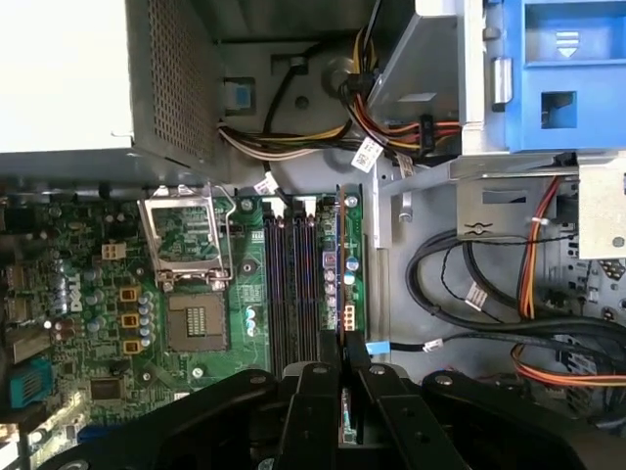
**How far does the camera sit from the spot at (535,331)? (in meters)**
The spot at (535,331) appears at a camera distance of 0.25 meters.

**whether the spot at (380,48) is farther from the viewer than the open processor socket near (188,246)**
no

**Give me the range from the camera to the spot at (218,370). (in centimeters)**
The camera is separated from the spot at (218,370) by 27 centimeters.

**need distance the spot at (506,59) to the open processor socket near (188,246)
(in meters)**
distance from the spot at (506,59) to the open processor socket near (188,246) is roughly 0.22 meters

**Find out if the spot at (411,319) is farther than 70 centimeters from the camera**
no

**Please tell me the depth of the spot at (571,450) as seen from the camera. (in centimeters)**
The distance between the lens and the spot at (571,450) is 8 centimeters.

